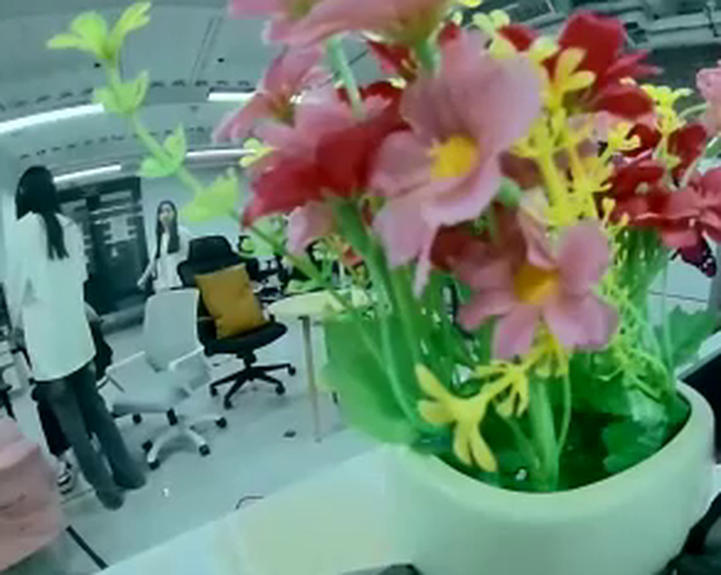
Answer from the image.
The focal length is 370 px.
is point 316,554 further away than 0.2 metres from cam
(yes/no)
yes
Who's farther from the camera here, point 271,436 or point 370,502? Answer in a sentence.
That would be point 271,436.
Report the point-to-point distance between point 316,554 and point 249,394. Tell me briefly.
Looks like 2.81 metres.
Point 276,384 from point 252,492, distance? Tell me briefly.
1.20 metres or so.
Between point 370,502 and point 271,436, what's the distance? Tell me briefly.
About 2.04 metres, straight-line.
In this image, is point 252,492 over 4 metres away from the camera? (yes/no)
no
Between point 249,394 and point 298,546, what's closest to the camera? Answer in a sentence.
That would be point 298,546.
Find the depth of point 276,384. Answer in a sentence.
Its depth is about 2.90 metres.
